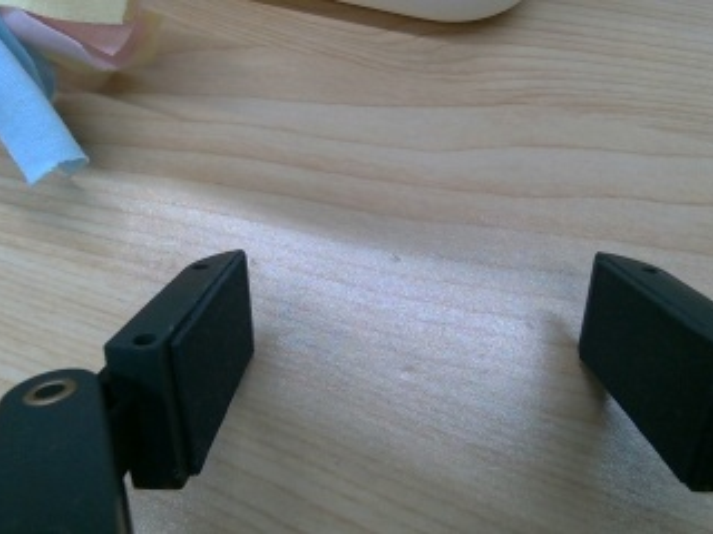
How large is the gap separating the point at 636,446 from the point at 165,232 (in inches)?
4.44

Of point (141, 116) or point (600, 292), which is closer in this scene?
point (600, 292)

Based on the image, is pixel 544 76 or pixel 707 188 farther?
pixel 544 76

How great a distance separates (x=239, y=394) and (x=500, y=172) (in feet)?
0.273

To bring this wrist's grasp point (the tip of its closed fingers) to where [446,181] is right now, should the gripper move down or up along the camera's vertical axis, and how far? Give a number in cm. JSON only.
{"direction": "up", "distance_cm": 2.8}

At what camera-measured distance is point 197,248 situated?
0.116m

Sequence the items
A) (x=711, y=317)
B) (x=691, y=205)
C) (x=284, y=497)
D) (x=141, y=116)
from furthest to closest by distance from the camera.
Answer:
(x=141, y=116) → (x=691, y=205) → (x=284, y=497) → (x=711, y=317)

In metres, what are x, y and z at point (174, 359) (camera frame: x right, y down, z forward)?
(-0.023, 0.012, 0.062)

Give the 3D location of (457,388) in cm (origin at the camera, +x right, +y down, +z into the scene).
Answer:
(2.1, 2.5, 9.8)

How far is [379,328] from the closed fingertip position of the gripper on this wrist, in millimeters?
13

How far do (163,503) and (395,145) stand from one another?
97 millimetres

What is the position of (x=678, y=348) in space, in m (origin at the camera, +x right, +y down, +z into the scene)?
(0.045, 0.011, 0.065)

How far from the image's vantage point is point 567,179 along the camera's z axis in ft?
0.402

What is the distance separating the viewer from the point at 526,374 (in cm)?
9.9

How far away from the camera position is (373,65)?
0.145 metres

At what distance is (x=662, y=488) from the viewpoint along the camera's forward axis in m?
0.087

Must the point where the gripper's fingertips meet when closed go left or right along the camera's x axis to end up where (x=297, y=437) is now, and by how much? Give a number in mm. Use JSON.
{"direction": "left", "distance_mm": 25}

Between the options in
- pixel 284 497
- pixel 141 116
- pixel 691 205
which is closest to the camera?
pixel 284 497

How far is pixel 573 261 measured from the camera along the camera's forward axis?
11.1 cm

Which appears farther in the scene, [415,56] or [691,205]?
[415,56]

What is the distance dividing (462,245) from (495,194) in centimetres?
1.8

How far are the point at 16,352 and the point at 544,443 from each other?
0.363 ft

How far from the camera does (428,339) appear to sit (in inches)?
4.07

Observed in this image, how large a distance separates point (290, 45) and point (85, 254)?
8.6cm

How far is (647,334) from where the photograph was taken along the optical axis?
0.072 metres

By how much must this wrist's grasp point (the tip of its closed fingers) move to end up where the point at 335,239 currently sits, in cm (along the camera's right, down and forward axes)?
(-1.9, -1.3, 0.5)

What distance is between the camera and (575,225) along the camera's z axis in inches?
4.56
